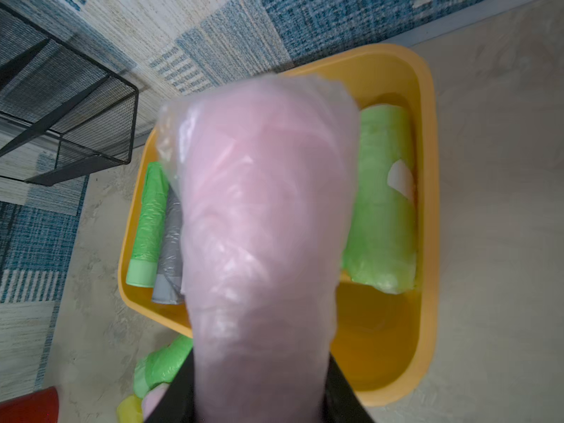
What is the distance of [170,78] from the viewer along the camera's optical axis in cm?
36.8

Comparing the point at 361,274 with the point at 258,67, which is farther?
the point at 258,67

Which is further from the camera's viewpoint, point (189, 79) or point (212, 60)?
point (189, 79)

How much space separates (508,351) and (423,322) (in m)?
0.09

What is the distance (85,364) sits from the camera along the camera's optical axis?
1.378ft

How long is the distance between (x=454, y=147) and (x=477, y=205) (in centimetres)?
5.1

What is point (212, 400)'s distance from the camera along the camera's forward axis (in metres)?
0.06

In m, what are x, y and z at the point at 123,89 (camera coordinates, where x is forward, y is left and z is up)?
(0.363, 0.261, 0.187)

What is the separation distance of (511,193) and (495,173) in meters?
0.02

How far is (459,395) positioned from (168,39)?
1.516 ft

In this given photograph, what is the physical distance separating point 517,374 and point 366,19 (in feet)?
1.09

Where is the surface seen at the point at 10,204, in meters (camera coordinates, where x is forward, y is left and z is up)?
(0.490, 0.639, 0.016)

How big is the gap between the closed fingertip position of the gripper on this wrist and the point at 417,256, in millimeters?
131

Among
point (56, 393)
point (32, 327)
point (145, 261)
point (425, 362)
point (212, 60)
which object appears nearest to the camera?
point (425, 362)

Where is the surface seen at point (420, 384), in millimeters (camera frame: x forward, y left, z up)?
(203, -109, -128)

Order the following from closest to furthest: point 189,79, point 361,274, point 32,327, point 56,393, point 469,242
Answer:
1. point 361,274
2. point 469,242
3. point 189,79
4. point 56,393
5. point 32,327

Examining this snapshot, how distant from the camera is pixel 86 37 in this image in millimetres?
302

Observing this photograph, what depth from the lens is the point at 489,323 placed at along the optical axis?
0.19 meters

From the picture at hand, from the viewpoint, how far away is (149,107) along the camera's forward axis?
43.5 cm

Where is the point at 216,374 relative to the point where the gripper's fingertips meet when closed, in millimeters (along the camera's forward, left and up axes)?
(-31, 8, 8)

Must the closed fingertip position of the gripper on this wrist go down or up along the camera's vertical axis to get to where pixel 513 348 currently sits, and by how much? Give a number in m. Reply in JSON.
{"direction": "down", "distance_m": 0.040}

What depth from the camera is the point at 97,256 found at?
18.94 inches

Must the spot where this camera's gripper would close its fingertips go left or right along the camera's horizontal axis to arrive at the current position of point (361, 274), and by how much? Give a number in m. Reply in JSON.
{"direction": "right", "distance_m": 0.068}

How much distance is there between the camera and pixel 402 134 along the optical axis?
0.21 metres

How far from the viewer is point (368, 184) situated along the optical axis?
198 mm

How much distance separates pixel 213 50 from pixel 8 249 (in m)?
0.64

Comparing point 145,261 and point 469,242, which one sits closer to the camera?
point 469,242
